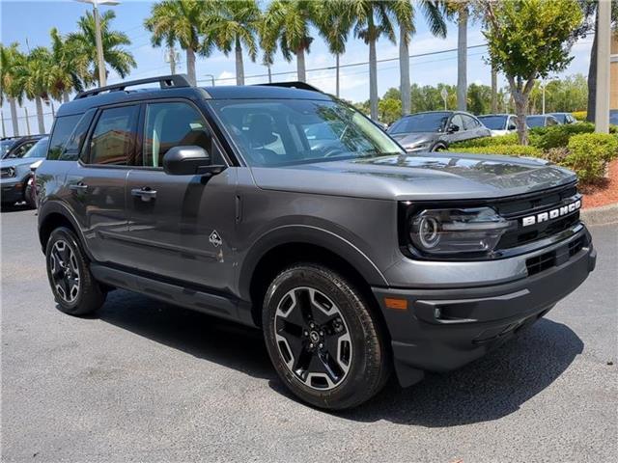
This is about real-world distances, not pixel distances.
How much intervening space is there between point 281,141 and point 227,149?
1.38ft

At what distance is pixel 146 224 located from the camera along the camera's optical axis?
4.26 metres

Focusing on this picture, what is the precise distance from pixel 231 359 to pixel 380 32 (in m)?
29.1

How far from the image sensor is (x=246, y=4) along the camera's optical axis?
35.3 m

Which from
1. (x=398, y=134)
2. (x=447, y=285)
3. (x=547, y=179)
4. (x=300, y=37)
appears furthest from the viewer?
(x=300, y=37)

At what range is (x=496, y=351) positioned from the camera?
4.06 metres

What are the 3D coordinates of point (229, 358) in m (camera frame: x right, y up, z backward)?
(-0.59, -0.94, -4.27)

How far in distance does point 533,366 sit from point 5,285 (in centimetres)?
598

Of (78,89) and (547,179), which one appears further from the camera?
(78,89)

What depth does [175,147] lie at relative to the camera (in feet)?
12.6

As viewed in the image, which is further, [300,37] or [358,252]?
[300,37]

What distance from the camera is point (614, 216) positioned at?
847cm

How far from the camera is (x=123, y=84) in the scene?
5.13 m

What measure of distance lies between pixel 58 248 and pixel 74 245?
0.35m

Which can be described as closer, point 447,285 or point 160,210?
point 447,285

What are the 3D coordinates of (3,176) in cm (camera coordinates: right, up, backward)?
(-808, 147, -1530)

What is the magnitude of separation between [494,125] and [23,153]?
49.7 ft

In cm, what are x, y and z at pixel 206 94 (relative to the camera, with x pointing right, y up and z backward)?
(-72, 96, -406)

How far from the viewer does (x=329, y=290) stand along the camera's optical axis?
313 cm

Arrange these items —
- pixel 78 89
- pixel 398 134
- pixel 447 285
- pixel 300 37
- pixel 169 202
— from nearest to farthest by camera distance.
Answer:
1. pixel 447 285
2. pixel 169 202
3. pixel 398 134
4. pixel 300 37
5. pixel 78 89

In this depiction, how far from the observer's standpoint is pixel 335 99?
4918 mm

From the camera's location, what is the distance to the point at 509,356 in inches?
156

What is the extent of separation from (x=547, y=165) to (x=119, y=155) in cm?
323
